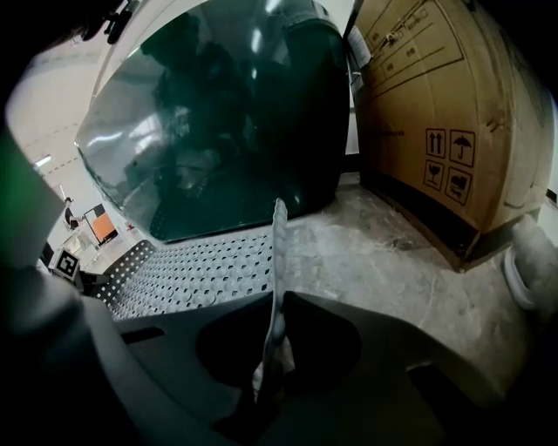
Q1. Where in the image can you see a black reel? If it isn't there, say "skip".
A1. skip

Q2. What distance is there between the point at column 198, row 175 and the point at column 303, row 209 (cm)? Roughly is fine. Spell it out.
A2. Twenty-seven centimetres

